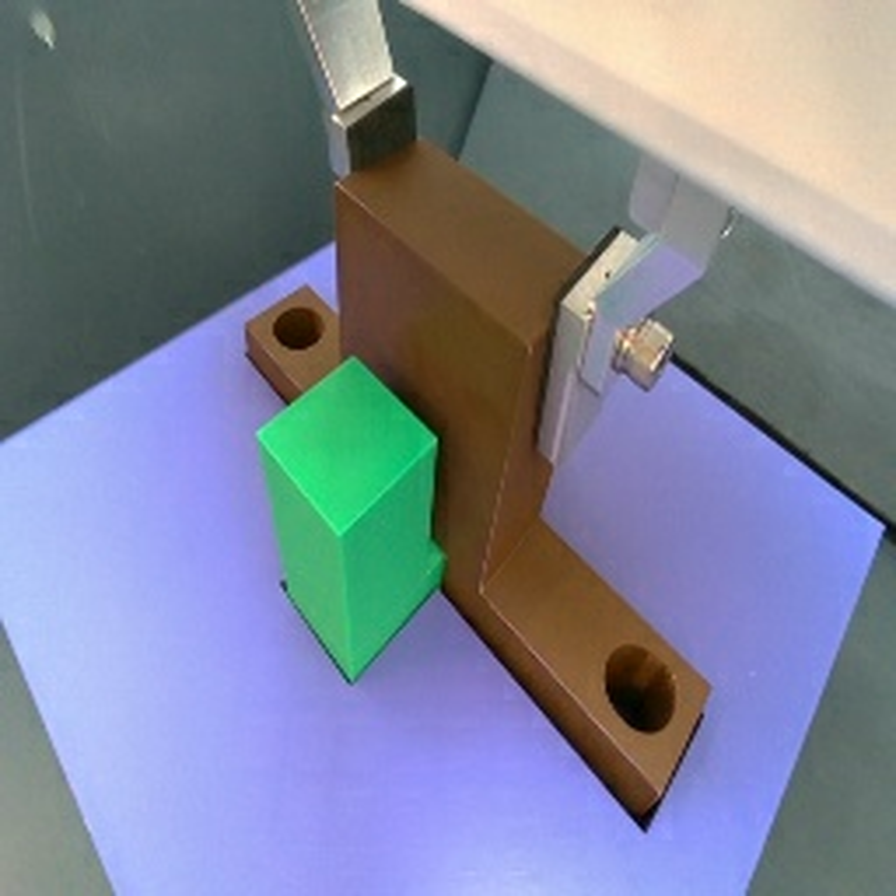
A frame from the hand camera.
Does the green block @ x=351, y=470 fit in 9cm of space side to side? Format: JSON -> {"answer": true}
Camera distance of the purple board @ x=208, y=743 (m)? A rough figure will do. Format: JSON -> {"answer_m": 0.14}
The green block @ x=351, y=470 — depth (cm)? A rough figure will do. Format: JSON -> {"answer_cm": 12}
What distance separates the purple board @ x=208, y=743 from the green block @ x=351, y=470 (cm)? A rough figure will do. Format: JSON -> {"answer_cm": 7}
